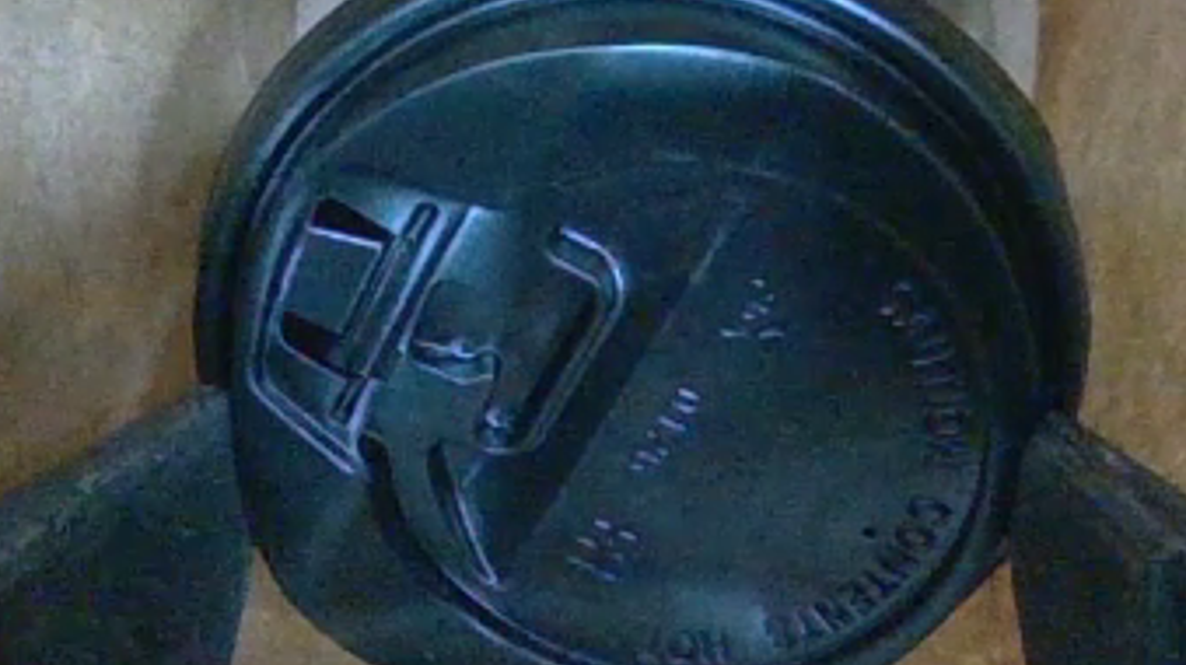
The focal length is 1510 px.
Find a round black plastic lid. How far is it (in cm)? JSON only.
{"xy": [645, 274], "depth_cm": 13.4}
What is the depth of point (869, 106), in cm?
12.9
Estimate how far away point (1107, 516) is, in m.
0.112
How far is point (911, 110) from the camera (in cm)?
13.1
